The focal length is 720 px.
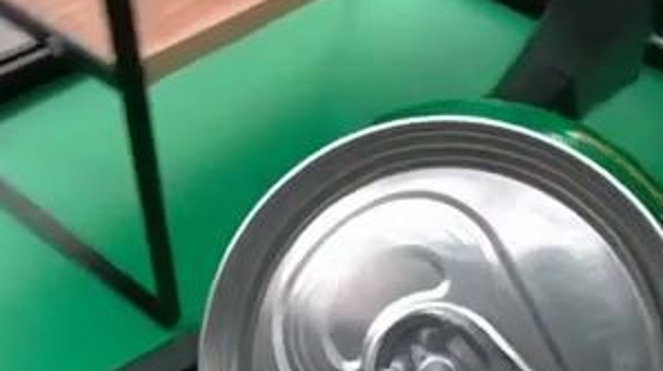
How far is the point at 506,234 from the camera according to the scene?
3.15 inches

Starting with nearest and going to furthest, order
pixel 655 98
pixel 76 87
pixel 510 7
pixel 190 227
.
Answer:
pixel 190 227 → pixel 76 87 → pixel 655 98 → pixel 510 7

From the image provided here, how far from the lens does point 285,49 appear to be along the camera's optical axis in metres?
0.536

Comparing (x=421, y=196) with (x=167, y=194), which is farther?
(x=167, y=194)

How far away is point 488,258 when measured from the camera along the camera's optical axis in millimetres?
80

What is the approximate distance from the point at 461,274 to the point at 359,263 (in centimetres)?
1.2

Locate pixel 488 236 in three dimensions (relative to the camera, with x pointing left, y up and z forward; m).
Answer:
(-0.018, -0.006, 0.081)

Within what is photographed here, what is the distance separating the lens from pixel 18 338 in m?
0.343

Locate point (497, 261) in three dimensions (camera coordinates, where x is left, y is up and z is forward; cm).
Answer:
(-1.9, -0.9, 7.9)

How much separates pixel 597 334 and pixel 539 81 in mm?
95

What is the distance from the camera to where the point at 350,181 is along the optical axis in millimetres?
85

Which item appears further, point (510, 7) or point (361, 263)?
point (510, 7)

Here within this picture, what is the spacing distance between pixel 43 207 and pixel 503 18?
381 mm

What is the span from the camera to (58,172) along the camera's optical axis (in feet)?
1.397

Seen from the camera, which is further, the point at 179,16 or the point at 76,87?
the point at 76,87

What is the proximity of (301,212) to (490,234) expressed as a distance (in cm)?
2.2

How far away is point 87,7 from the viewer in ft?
0.910

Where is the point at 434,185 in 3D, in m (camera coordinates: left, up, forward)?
(-0.012, 0.000, 0.083)

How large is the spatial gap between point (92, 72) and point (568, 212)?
21.7 cm

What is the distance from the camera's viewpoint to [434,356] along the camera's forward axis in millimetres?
78

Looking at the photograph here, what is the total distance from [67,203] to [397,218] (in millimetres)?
357

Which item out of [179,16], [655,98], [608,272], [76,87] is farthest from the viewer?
[655,98]

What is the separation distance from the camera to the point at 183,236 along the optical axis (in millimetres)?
397
